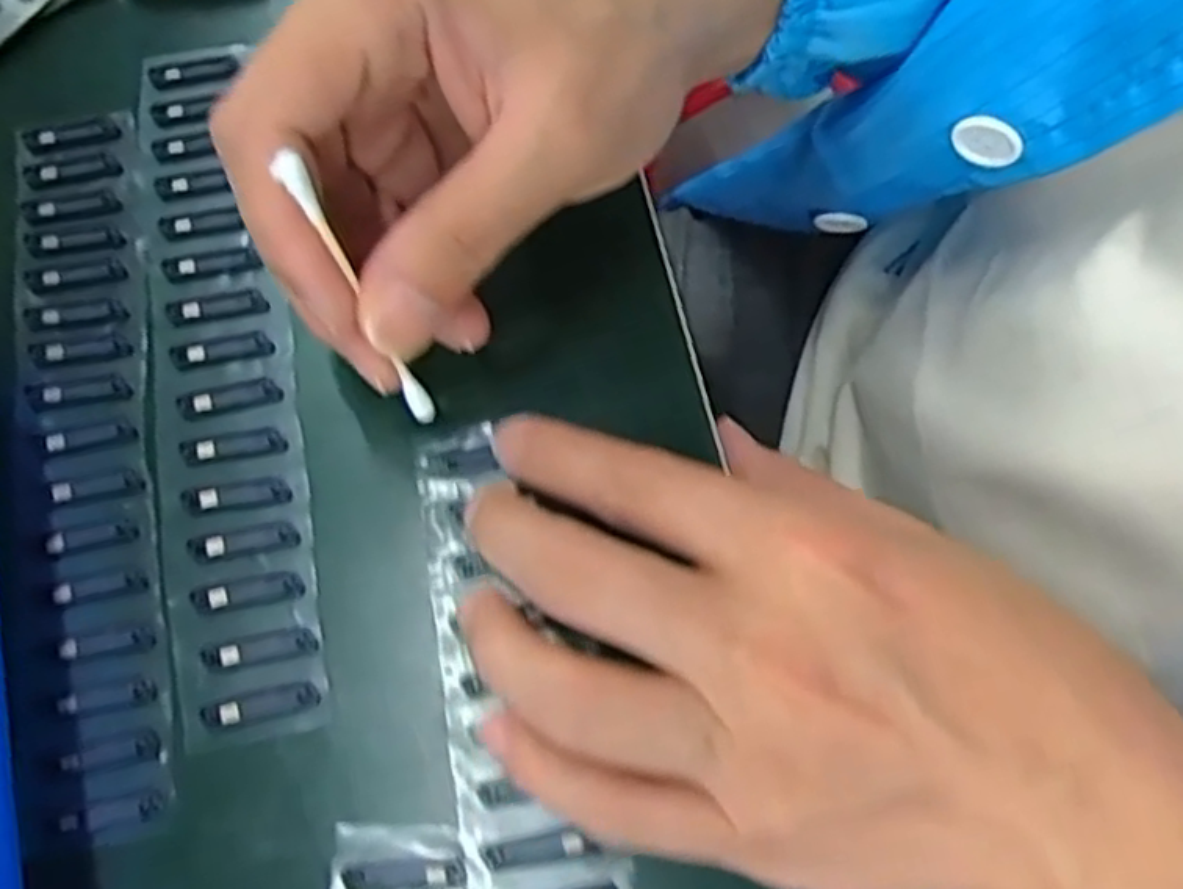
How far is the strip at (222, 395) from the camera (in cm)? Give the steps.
Edges: (191, 53), (254, 742)
Physical span ≈ 18.5 cm
Span in the image = √((254 - 191)² + (742 - 53)²) = 692 px
Focal length ≈ 960 px
Distance from the camera = focal length · physical span / span in the image = 960 · 18.5 / 692 = 25.7 cm
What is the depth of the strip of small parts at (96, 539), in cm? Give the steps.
Edges: (60, 149), (96, 842)
Physical span ≈ 18.0 cm
Span in the image = √((96 - 60)² + (842 - 149)²) = 694 px
Distance from the camera = focal length · physical span / span in the image = 960 · 18.0 / 694 = 24.9 cm
